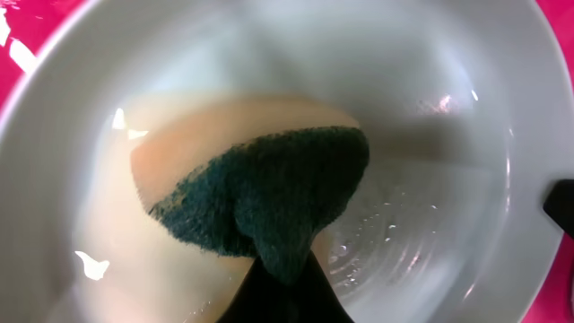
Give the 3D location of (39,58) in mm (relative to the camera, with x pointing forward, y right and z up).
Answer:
(69, -59, 25)

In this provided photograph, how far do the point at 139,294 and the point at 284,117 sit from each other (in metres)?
0.072

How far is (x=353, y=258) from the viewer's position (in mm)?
111

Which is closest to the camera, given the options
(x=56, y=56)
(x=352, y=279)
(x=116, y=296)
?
(x=56, y=56)

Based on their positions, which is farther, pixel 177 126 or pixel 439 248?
pixel 439 248

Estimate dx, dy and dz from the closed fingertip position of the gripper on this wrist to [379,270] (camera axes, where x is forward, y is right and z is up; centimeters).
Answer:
(2.1, 3.8, -1.0)

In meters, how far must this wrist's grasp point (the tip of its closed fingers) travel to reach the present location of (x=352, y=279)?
0.034

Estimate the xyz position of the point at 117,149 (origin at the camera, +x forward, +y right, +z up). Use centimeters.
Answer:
(7.8, -4.6, 0.4)

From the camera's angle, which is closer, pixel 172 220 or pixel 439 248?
pixel 172 220

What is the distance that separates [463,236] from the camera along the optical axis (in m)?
0.125

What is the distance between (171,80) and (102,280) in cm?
6.3

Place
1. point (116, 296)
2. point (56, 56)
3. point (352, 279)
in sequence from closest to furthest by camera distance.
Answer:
point (56, 56) → point (116, 296) → point (352, 279)

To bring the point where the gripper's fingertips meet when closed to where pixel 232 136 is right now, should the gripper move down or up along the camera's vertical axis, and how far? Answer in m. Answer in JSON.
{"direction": "up", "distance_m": 0.041}

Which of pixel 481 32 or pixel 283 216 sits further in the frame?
pixel 481 32

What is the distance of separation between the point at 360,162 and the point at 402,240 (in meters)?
0.042

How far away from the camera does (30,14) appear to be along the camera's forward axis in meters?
0.069

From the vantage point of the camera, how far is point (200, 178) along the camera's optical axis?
8.0 cm

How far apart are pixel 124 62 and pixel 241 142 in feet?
0.116

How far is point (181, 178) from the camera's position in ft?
0.266

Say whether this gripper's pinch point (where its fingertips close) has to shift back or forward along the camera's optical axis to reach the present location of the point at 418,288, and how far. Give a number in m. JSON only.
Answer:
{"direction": "forward", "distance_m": 0.032}

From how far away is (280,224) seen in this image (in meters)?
0.076

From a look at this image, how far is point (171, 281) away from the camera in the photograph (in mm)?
92

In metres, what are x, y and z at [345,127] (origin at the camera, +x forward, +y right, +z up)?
(0.094, 0.019, 0.011)

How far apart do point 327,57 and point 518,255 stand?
119 millimetres

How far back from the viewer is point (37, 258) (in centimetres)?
7.8

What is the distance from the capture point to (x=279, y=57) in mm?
83

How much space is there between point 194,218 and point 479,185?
112 mm
